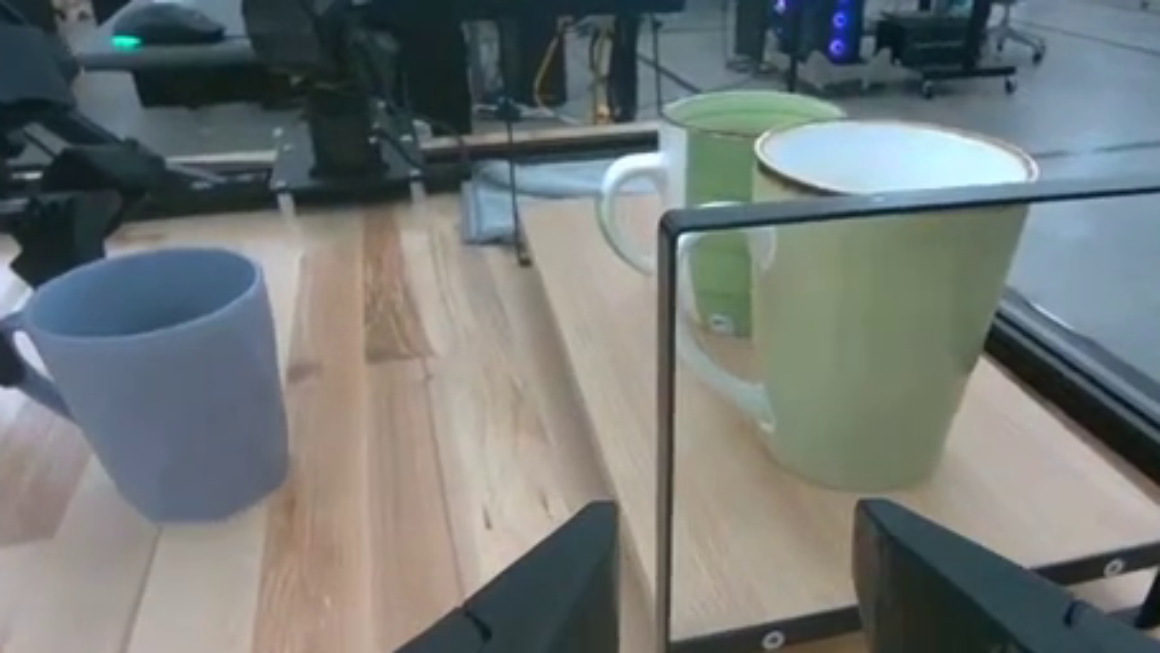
Query: Could you estimate how far the blue-grey mug is from the camera in mm?
Result: 324 mm
Query: How long is the blue-grey mug from one end to the other in mm?
Result: 119 mm
